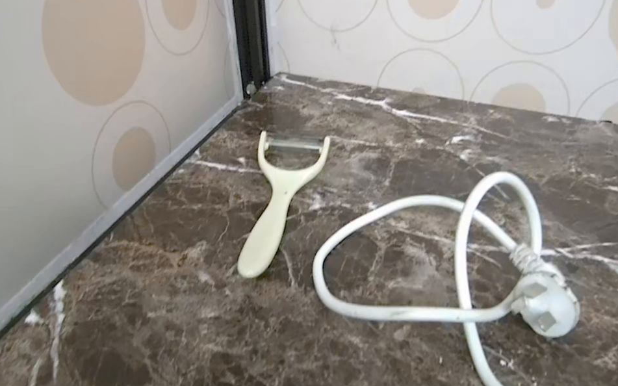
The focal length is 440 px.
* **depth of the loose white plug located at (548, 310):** 234 mm
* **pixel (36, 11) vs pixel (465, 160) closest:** pixel (36, 11)
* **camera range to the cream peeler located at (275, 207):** 324 mm
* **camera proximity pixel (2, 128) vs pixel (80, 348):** pixel (80, 348)
